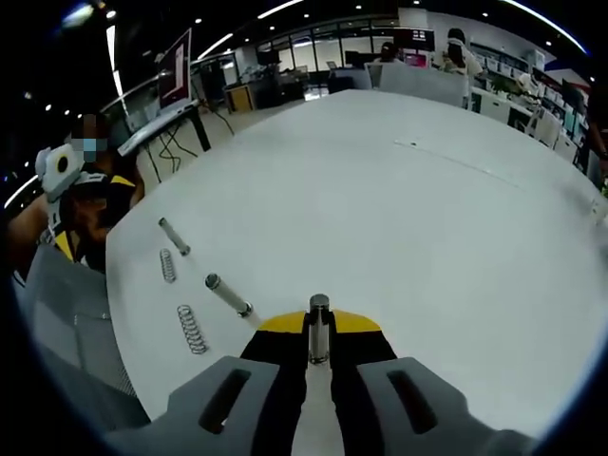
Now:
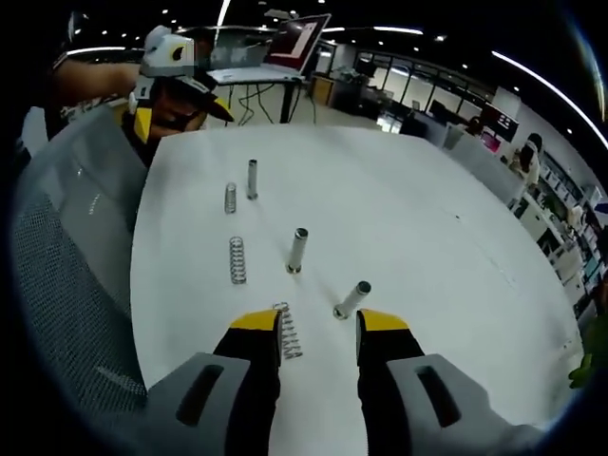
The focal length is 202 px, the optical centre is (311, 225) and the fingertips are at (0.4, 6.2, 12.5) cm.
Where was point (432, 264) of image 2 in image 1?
[407, 211]
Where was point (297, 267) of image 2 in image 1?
[246, 308]
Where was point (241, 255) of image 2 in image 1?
[193, 322]
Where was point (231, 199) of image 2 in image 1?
[167, 266]
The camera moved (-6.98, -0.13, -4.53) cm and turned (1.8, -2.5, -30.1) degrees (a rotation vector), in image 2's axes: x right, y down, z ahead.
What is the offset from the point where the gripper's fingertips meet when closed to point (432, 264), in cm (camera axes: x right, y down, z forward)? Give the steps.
Same point in image 1: (407, 211)
Lens distortion: too large to triangulate
Depth by eye ~ 25.9 cm
Right of the camera ~ 18.1 cm
Down from the camera ~ 5.8 cm
From the fingertips = (right, down, depth) - fingertips = (18.1, 5.8, 25.9) - (0.4, 6.2, 12.5) = (17.7, -0.4, 13.4) cm
Between the fingers? no
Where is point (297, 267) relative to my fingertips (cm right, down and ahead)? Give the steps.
Same point in image 1: (246, 308)
Lens distortion: too large to triangulate
Depth by eye ~ 20.5 cm
Right of the camera = (x - centre x) * depth / focal length = (297 - 311) * 20.5 / 202 = -1.4 cm
Down from the camera = (y - centre y) * depth / focal length = (267 - 225) * 20.5 / 202 = 4.3 cm
From the fingertips = (right, down, depth) - fingertips = (-1.4, 4.3, 20.5) - (0.4, 6.2, 12.5) = (-1.8, -1.9, 8.0) cm
Between the fingers? no
